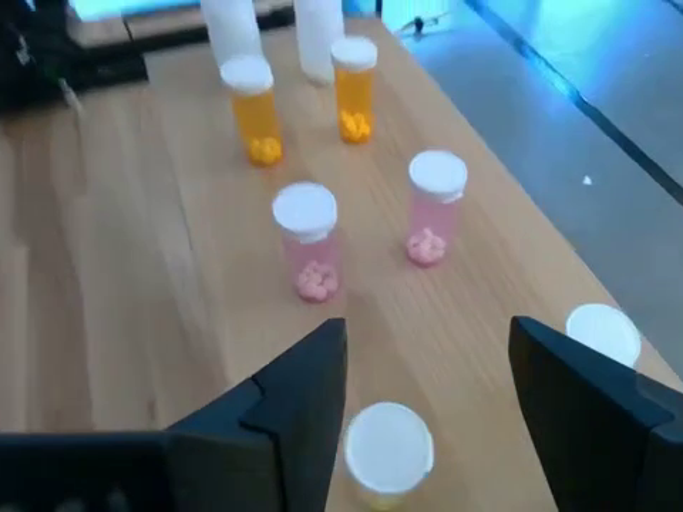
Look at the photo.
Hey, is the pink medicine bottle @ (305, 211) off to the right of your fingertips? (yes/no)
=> no
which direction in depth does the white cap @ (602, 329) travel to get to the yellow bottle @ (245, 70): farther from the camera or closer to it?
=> farther
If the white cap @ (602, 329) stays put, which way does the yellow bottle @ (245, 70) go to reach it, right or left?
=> right
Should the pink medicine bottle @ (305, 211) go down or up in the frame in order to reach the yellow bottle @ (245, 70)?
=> up
